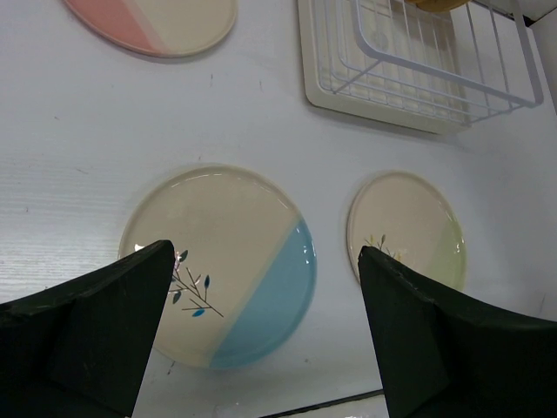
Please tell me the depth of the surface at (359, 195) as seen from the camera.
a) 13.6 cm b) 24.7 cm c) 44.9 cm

c

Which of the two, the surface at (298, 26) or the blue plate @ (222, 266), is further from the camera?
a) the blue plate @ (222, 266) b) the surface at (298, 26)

b

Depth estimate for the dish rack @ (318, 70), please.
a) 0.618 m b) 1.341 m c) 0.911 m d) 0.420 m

d

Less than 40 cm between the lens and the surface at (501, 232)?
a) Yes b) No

b

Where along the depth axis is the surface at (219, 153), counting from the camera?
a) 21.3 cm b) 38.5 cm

b

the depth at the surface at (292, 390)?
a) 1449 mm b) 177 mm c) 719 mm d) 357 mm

d

